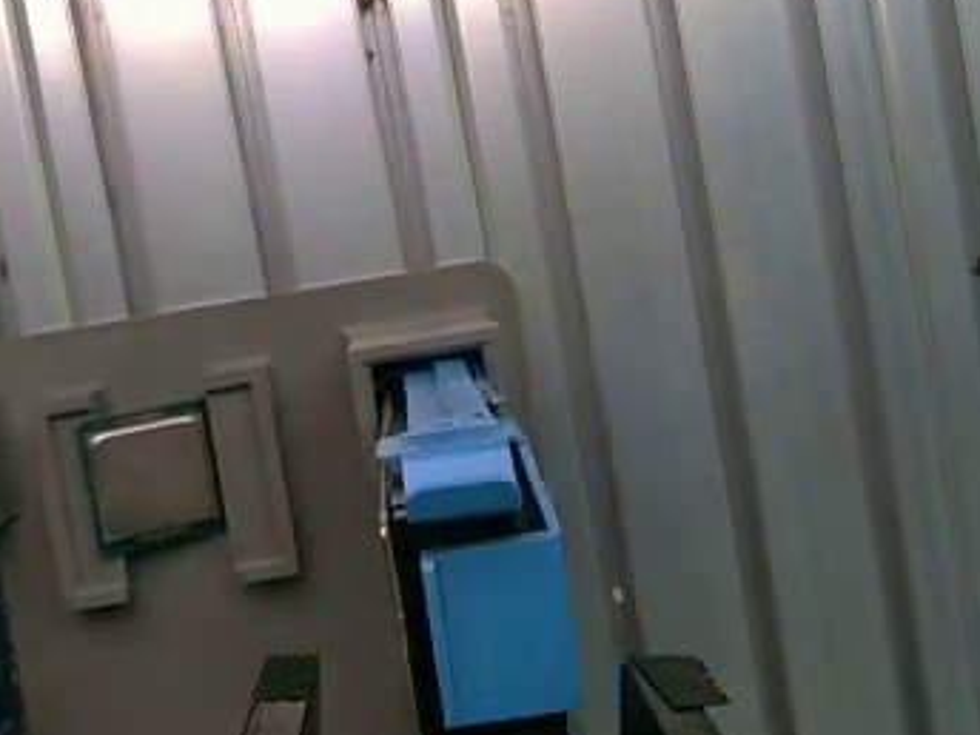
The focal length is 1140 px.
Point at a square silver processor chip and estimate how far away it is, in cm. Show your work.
Pixel: (146, 477)
Edges: (140, 414), (164, 543)
Span in the image = √((164 - 140)² + (543 - 414)²) = 131 px
Physical span ≈ 3.6 cm
Distance = focal length · physical span / span in the image = 1140 · 3.6 / 131 = 31.3 cm
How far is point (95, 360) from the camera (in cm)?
31.4
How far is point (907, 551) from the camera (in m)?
0.327
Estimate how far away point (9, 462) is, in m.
0.311
